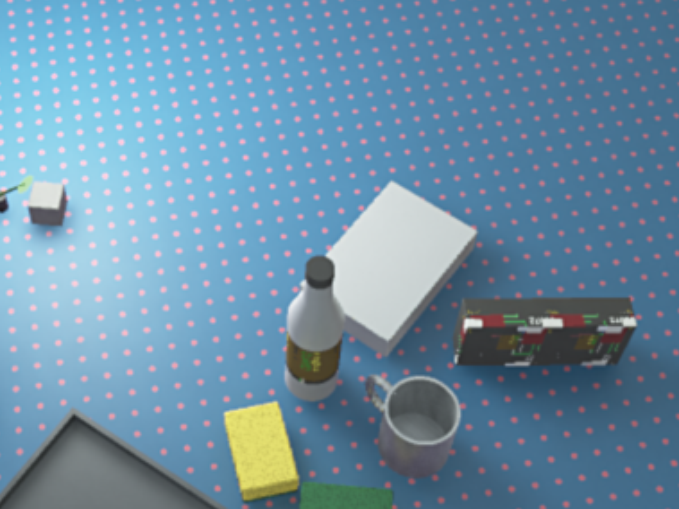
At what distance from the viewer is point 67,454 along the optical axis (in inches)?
52.62

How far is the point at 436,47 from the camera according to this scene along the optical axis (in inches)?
67.29

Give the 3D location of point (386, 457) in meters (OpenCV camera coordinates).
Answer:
(0.050, 0.221, 1.349)

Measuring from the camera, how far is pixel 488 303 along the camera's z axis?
1.38 m

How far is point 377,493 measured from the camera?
1.30m

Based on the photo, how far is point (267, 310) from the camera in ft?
4.78

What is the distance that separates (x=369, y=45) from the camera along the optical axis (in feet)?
5.59

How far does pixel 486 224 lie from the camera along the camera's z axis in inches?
60.86

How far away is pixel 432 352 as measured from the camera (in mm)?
1441

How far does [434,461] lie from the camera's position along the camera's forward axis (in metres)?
1.32
